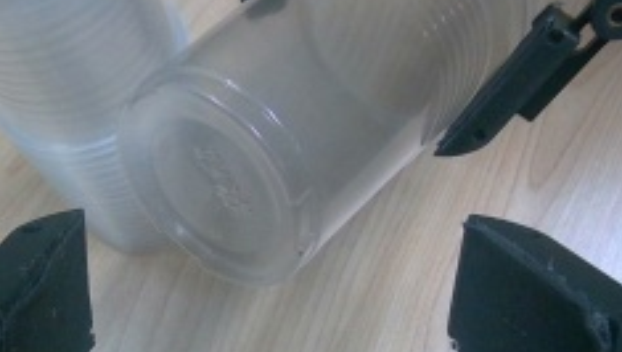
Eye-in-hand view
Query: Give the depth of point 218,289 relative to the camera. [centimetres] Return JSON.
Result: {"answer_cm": 24.4}
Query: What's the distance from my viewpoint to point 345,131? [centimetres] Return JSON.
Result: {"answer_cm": 12.1}
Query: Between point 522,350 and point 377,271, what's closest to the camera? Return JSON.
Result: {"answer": "point 522,350"}
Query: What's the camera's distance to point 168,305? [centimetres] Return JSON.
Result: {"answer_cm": 24.1}
